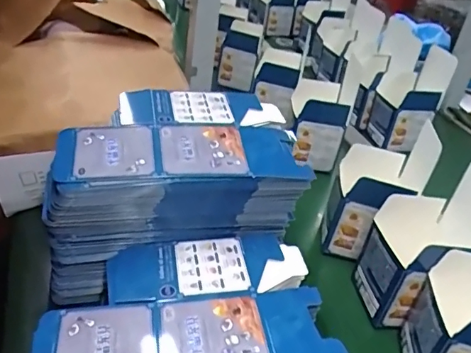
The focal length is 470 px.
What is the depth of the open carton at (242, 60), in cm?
100.4
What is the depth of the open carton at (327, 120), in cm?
77.7
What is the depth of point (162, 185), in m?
0.460
